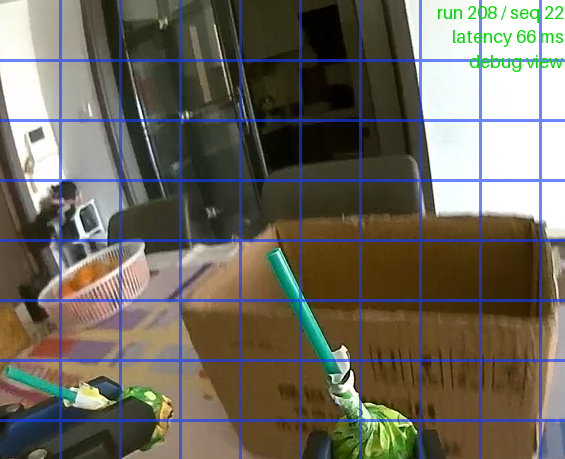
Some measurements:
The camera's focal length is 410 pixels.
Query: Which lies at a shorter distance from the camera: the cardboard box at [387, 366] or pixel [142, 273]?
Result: the cardboard box at [387, 366]
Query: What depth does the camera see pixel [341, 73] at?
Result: 3.50 meters
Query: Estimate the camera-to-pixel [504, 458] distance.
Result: 0.19 meters
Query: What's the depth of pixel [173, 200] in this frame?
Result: 1.04 meters
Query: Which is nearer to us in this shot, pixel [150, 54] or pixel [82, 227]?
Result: pixel [150, 54]
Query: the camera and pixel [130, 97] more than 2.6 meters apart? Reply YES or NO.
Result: NO
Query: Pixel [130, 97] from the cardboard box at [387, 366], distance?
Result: 2.17 meters
